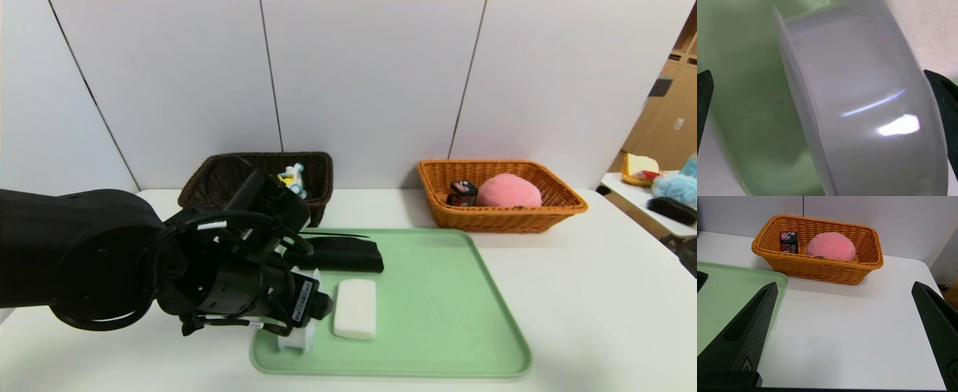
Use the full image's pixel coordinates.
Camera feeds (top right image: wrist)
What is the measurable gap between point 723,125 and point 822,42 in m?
0.113

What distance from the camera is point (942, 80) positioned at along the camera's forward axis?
11.5cm

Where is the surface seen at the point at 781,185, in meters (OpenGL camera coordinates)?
(-0.032, -0.060, -0.189)

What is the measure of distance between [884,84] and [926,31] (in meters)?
0.083

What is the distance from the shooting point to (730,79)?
0.558 ft

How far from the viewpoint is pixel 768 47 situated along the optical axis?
0.171 meters

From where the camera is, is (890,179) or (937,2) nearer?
(890,179)

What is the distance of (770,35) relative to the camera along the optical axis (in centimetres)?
16.9

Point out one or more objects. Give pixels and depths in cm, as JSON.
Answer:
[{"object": "white round container", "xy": [862, 122], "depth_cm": 8.5}]

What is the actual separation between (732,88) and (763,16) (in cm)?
4.9

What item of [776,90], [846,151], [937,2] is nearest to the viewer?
[846,151]

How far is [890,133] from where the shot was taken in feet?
0.290

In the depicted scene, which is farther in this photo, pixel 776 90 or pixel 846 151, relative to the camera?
pixel 776 90

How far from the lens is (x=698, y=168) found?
17.7cm

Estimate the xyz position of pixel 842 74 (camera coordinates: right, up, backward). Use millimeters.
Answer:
(4, 7, -87)

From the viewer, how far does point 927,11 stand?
0.155 metres

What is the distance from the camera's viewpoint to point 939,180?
9.7cm

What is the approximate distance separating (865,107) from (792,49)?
0.097 feet
